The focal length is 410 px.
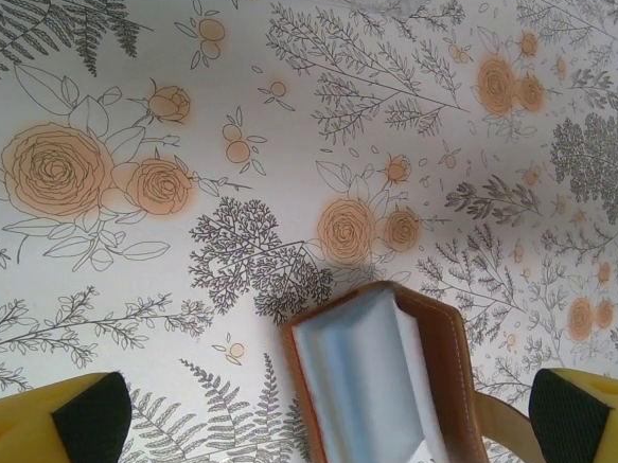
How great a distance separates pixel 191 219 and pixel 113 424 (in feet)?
0.407

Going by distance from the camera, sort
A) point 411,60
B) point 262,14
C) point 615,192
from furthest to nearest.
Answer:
point 615,192 > point 411,60 > point 262,14

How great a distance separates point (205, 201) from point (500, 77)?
24.5cm

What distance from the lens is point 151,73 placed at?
0.195 m

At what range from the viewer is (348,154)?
0.245m

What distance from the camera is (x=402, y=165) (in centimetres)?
26.5

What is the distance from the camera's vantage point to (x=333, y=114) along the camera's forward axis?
0.790 feet

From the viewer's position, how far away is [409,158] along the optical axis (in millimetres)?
268

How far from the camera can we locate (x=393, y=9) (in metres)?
0.262

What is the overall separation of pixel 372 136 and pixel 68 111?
16.1 centimetres

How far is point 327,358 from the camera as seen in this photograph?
195mm

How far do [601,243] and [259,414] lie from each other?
35.0 cm

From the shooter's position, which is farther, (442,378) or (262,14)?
(262,14)

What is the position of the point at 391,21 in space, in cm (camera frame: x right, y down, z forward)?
(5.2, -13.3, 26.1)

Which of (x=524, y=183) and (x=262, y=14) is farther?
(x=524, y=183)

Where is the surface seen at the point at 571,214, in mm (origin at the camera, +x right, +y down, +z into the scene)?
(230, -15, 352)

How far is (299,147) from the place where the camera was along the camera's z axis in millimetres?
230

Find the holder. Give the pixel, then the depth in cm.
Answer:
[375,398], 19.9 cm
